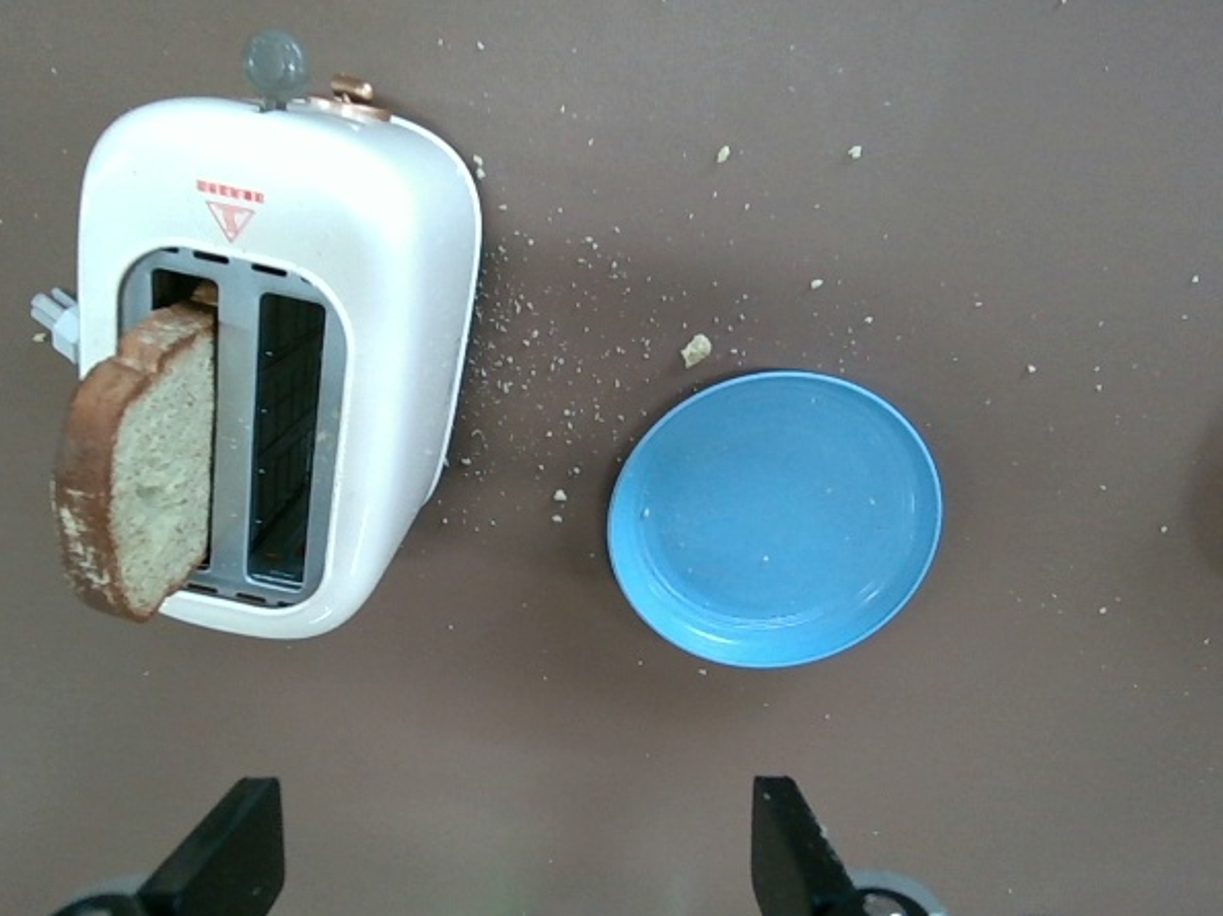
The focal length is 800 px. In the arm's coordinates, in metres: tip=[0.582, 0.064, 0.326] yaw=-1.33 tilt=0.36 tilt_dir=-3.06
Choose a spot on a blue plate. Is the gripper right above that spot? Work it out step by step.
Blue plate: at (777, 509)
Where the gripper would land: (583, 353)
Offset right in the image ≈ 0.118 m
Offset up in the image ≈ -0.097 m
Image right, in the arm's axes = (cos(yaw), sin(yaw)) = (cos(-1.33), sin(-1.33)) = (0.238, -0.971)
Image up, in the arm's axes = (-sin(yaw), cos(yaw)) = (0.971, 0.238)
Move = offset right × image right + offset up × image up = 0.118 × (0.238, -0.971) + (-0.097) × (0.971, 0.238) = (-0.066, -0.138) m
Goal = tip + move = (0.582, 0.064) + (-0.066, -0.138) = (0.516, -0.074) m
Distance to move = √((-0.066)² + (-0.138)²) = 0.153 m
Lined up (within 0.02 m)? 0.153 ≥ 0.02, so no
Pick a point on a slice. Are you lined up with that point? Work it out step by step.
Slice: at (132, 482)
Where the gripper would land: (583, 353)
Offset right in the image ≈ -0.148 m
Offset up in the image ≈ 0.016 m (measured in the arm's xy plane; from this camera angle, the point appears below the landing spot)
Image right, in the arm's axes = (cos(yaw), sin(yaw)) = (cos(-1.33), sin(-1.33)) = (0.238, -0.971)
Image up, in the arm's axes = (-sin(yaw), cos(yaw)) = (0.971, 0.238)
Move = offset right × image right + offset up × image up = -0.148 × (0.238, -0.971) + 0.016 × (0.971, 0.238) = (-0.020, 0.148) m
Goal = tip + move = (0.582, 0.064) + (-0.020, 0.148) = (0.562, 0.212) m
Distance to move = √((-0.020)² + 0.148²) = 0.149 m
Lined up (within 0.02 m)? 0.149 ≥ 0.02, so no
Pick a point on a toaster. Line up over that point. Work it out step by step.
Toaster: at (328, 215)
Where the gripper would land: (583, 353)
Offset right in the image ≈ -0.085 m
Offset up in the image ≈ 0.096 m
Image right, in the arm's axes = (cos(yaw), sin(yaw)) = (cos(-1.33), sin(-1.33)) = (0.238, -0.971)
Image up, in the arm's axes = (-sin(yaw), cos(yaw)) = (0.971, 0.238)
Move = offset right × image right + offset up × image up = -0.085 × (0.238, -0.971) + 0.096 × (0.971, 0.238) = (0.073, 0.105) m
Goal = tip + move = (0.582, 0.064) + (0.073, 0.105) = (0.655, 0.169) m
Distance to move = √(0.073² + 0.105²) = 0.128 m
Lined up before moving (within 0.02 m)? 0.128 ≥ 0.02, so no
